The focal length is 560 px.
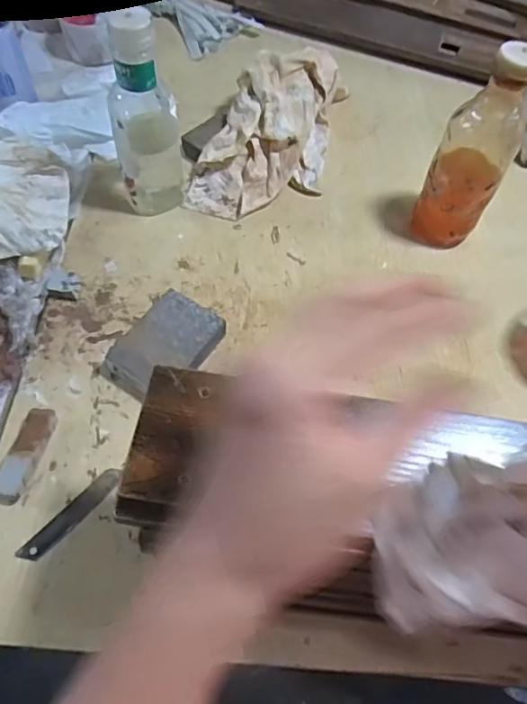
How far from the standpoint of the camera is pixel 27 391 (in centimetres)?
50.9

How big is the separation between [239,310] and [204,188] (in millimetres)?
173

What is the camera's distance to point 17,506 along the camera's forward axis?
45.6 centimetres

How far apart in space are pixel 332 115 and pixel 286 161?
149mm

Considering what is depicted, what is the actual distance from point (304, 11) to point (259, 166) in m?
0.363

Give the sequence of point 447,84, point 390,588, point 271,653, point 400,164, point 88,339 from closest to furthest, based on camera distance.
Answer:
1. point 390,588
2. point 271,653
3. point 88,339
4. point 400,164
5. point 447,84

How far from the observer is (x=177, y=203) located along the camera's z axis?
0.642 meters

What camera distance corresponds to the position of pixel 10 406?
0.506m

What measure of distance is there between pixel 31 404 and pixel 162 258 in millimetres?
204

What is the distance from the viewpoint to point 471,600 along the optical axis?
10.38 inches

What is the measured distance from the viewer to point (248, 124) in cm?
63.3

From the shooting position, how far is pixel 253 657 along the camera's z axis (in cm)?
40.3

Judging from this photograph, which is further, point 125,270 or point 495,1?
point 495,1

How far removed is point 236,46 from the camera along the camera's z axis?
2.654 feet

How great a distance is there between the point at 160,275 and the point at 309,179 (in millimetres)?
213

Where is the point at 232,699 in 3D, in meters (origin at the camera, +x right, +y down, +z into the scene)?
(-0.060, 0.672, 1.081)

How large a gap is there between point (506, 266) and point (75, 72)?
2.090ft

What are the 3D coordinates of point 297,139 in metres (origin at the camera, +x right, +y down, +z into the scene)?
(0.038, -0.242, 0.635)

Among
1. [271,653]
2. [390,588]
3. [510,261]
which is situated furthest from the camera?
[510,261]

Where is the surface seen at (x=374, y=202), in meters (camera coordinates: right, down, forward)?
(0.131, -0.176, 0.657)

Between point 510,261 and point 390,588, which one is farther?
point 510,261

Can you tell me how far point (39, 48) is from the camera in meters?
0.794
